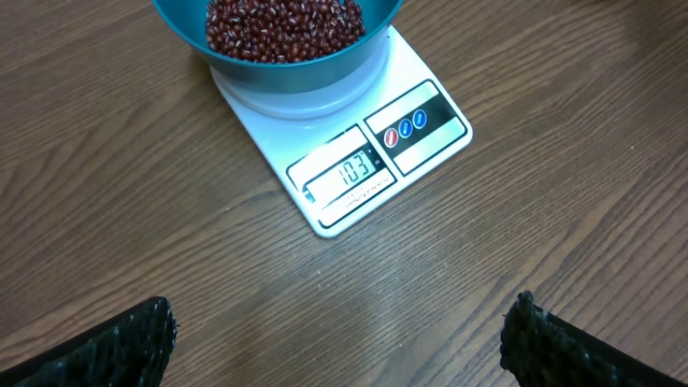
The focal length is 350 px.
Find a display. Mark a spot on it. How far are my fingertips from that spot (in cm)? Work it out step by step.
Where the fingertips would meet: at (342, 317), depth ~ 9.5 cm
Display: at (342, 177), depth ~ 26.6 cm
Ahead = object depth - fingertip depth = 26.6 - 9.5 = 17.1 cm
Right of the fingertips ~ -0.1 cm
Down from the fingertips ~ -4.6 cm
Straight-line distance = sqrt(ahead**2 + right**2 + down**2) = sqrt(17.1**2 + (-0.1)**2 + (-4.6)**2) = 17.7 cm
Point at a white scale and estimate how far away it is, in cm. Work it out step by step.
Position in the image: (352, 138)
Opposite edges: (266, 158), (417, 55)
Span in the image = sqrt((417 - 266)**2 + (158 - 55)**2) = 183 px
Actual span ~ 15.0 cm
Distance from the camera = focal length * actual span / span in the image = 350 * 15.0 / 183 = 28.7 cm
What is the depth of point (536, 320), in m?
0.084
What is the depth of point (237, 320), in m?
0.256
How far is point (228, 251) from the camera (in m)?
0.268
